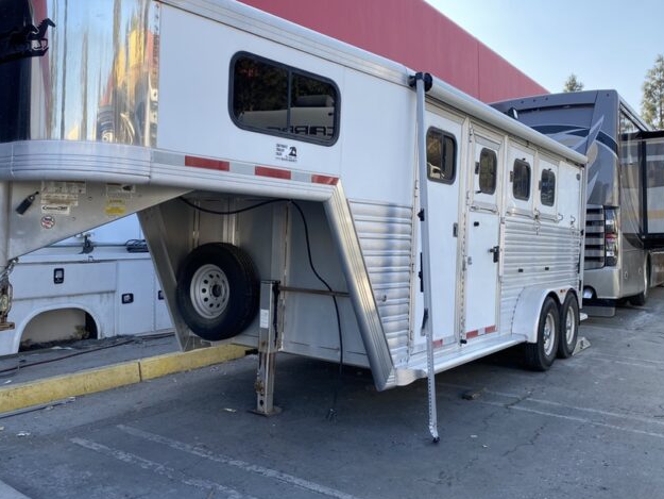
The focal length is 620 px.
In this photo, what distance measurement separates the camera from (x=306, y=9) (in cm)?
1088

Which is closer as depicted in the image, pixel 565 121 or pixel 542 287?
pixel 542 287

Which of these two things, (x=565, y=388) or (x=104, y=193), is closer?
(x=104, y=193)

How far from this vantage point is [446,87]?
5139 millimetres

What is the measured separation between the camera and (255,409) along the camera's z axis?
550cm

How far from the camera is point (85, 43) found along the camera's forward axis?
3.16 metres

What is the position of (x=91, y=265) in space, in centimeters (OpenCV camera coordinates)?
(-282, 19, 716)

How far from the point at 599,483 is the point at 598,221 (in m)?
6.99

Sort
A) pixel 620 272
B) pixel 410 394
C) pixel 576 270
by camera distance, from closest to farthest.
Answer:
pixel 410 394 → pixel 576 270 → pixel 620 272

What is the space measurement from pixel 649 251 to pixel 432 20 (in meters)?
7.33

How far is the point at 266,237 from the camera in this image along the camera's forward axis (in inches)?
201

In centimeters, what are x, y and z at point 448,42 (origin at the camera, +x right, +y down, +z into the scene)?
(305, -542, 1625)

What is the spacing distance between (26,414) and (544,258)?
5852 mm

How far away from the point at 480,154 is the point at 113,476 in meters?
4.16

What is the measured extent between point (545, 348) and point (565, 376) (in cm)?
37

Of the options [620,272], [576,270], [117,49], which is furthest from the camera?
[620,272]

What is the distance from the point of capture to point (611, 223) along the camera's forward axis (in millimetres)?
10291

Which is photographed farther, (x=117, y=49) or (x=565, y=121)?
(x=565, y=121)

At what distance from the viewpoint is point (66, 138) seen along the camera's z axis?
3101 mm

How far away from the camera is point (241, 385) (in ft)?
20.6

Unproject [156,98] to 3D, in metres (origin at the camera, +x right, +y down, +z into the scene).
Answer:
(-0.95, -0.82, 3.29)

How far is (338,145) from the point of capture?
4310 mm

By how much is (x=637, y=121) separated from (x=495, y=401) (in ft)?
26.2
